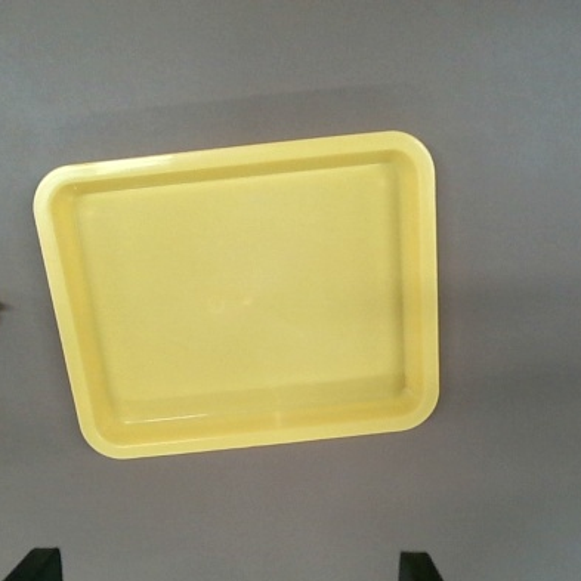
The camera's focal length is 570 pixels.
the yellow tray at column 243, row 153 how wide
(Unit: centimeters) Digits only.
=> 33.6
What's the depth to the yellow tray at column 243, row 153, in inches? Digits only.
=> 18.4
